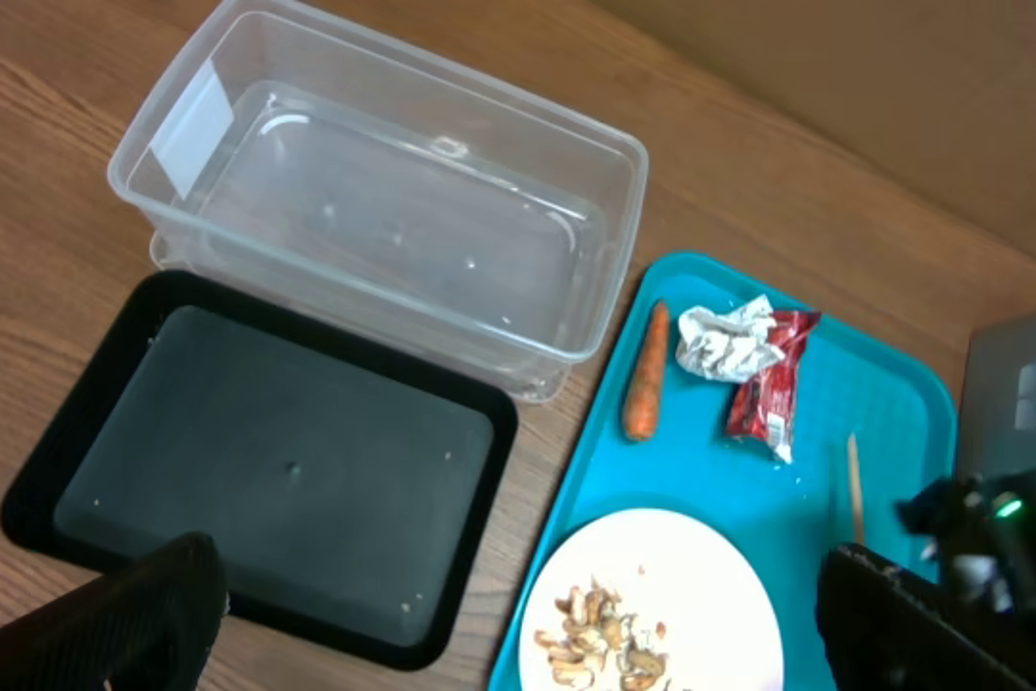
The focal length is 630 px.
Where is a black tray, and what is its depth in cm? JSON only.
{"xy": [256, 430], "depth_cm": 42.5}
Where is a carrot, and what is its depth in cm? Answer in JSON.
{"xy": [651, 361], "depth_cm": 49.1}
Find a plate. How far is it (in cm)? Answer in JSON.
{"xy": [651, 553], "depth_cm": 45.3}
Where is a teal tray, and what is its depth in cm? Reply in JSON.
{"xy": [776, 505], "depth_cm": 49.4}
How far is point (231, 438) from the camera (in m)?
0.421
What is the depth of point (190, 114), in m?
0.418
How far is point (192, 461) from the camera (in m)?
0.411
